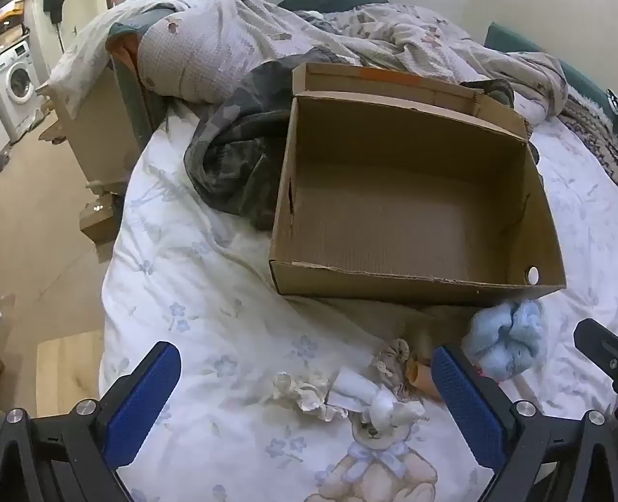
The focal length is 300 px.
Along the camera's viewing axis, the point at (483,145) is 298 mm out.
The estimated depth of the point at (528,341) from the camera is 190 mm.
The additional distance from the camera to the point at (77,337), beyond the point at (367,163), is 182 mm.
The camera depth at the point at (498,161) is 315 mm.
